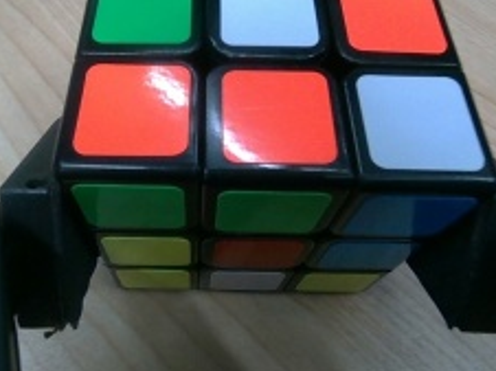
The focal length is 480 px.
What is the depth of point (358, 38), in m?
0.06
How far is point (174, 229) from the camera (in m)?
0.07
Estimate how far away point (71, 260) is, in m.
0.07
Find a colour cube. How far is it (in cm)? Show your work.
Pixel: (273, 148)
Opposite edges: (66, 98), (470, 98)
Size in the image = 470 - 66 = 404 px
Actual size ≈ 5.0 cm
Distance from the camera = focal length · actual size / size in the image = 480 · 5.0 / 404 = 5.9 cm
